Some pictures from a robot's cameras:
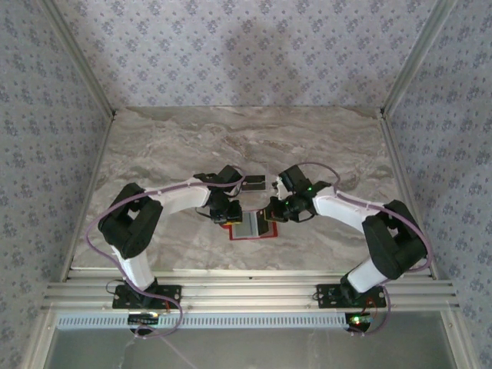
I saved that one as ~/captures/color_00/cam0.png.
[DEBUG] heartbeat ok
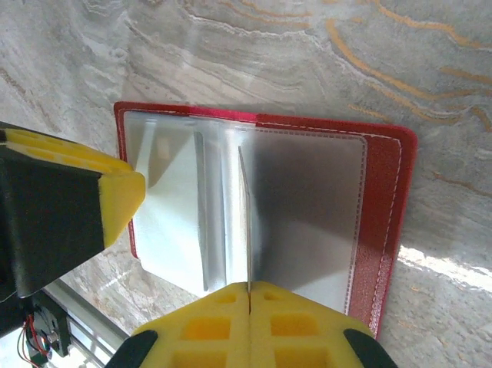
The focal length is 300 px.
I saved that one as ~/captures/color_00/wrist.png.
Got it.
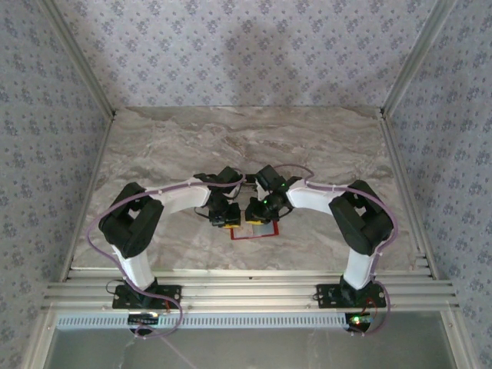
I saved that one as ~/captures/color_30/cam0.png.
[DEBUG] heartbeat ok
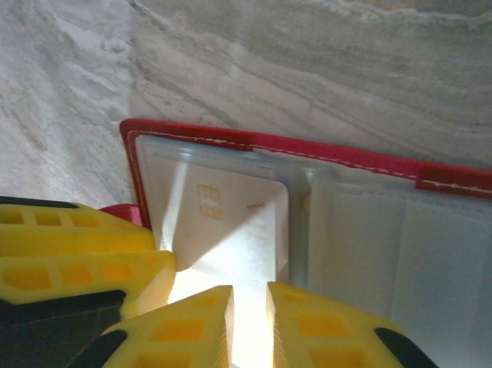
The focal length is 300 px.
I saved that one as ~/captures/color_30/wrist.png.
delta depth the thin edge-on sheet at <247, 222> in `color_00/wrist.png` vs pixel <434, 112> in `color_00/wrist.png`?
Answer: 38 mm
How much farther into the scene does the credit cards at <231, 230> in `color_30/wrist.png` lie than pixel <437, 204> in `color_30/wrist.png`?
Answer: 34 mm
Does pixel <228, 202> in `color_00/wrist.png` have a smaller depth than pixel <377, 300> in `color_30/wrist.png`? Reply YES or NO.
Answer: NO
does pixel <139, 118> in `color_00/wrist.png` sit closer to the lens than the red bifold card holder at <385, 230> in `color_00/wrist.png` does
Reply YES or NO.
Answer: NO
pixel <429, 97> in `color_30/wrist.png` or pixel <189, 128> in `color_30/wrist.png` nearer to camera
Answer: pixel <429, 97> in `color_30/wrist.png`
